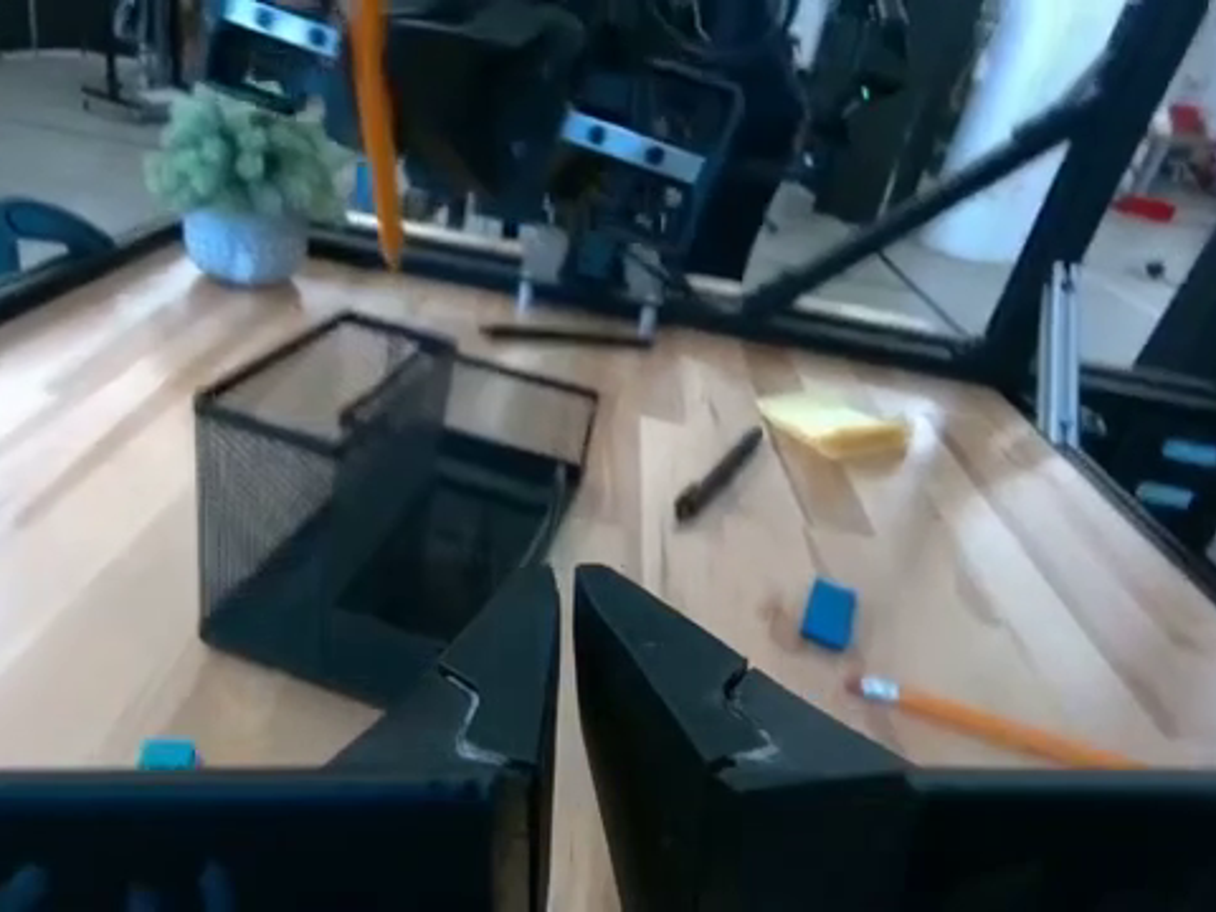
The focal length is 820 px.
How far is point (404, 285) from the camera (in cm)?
71.6
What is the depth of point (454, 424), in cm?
50.1
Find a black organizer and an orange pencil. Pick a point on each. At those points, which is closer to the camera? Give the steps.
Black organizer: pixel (388, 452), depth ≈ 30.3 cm
Orange pencil: pixel (941, 710), depth ≈ 33.9 cm
Comparison: 30.3 < 33.9
Answer: black organizer
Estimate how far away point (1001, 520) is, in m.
0.50
